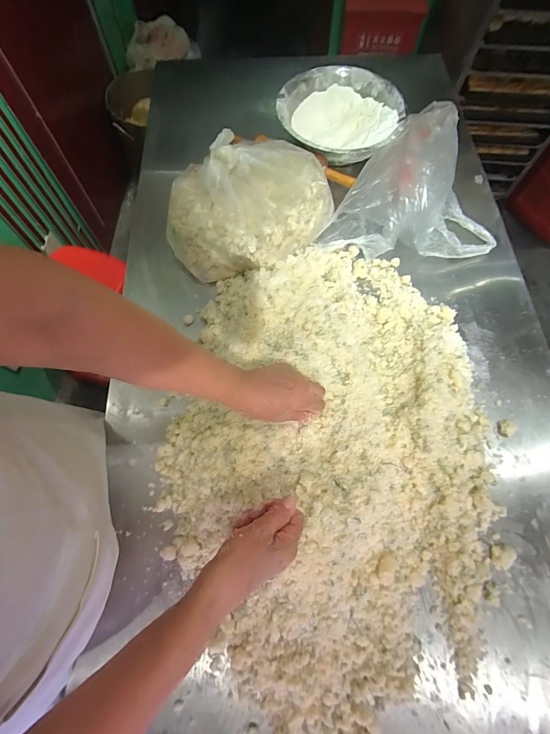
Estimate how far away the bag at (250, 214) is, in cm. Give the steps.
Endpoints: (168, 205), (333, 205)
Physical size ~ 30.8 cm
Size in pixels = 333 - 168 = 165 px
Focal length ~ 340 px
Depth = focal length * physical size / size in pixels = 340 * 30.8 / 165 = 63.5 cm
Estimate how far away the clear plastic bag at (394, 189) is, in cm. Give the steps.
Endpoints: (314, 242), (496, 242)
Physical size ~ 37.3 cm
Size in pixels = 496 - 314 = 182 px
Depth = focal length * physical size / size in pixels = 340 * 37.3 / 182 = 69.7 cm
